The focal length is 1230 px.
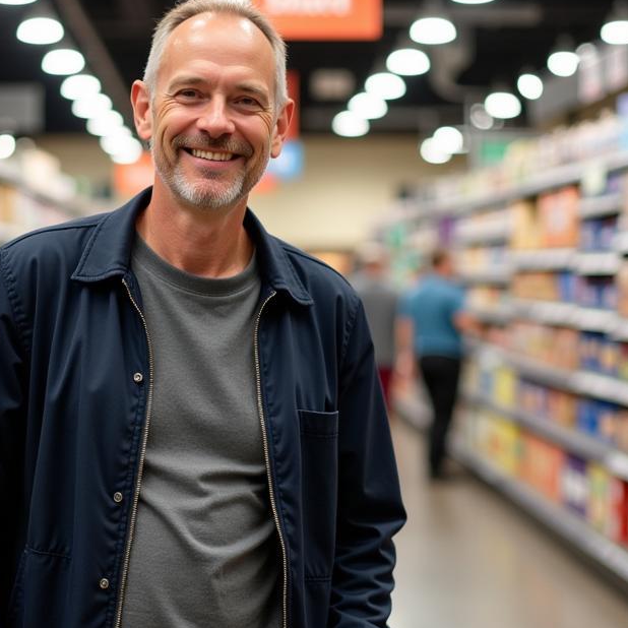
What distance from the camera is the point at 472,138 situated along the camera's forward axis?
1415 centimetres

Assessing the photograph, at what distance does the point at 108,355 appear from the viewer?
1738 millimetres

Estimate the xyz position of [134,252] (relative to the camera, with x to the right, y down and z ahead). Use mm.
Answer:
(-271, -93, 1862)

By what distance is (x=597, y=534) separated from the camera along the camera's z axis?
7.39 m

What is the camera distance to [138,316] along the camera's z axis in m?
1.77

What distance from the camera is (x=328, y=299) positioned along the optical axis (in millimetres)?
1937

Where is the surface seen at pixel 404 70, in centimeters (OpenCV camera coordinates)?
(93, -251, 1302)

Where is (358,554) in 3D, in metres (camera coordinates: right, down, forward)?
(0.07, 0.38, 1.94)

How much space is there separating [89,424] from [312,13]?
607cm

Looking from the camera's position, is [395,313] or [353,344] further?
[395,313]

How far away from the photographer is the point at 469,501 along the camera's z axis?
9.80 metres

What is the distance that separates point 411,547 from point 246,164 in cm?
639

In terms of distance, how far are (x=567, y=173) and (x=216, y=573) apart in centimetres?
709

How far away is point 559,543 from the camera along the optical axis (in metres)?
8.10

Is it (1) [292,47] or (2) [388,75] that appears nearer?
(2) [388,75]

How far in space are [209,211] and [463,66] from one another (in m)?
17.0

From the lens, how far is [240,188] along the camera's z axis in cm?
178

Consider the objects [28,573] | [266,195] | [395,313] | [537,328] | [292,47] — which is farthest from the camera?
[266,195]

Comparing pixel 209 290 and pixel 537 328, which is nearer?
pixel 209 290

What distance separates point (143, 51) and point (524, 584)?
549 inches

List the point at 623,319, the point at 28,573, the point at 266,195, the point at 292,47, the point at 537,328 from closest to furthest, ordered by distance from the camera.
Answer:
the point at 28,573, the point at 623,319, the point at 537,328, the point at 292,47, the point at 266,195

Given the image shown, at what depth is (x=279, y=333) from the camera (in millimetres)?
1841

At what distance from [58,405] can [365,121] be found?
22.0 metres
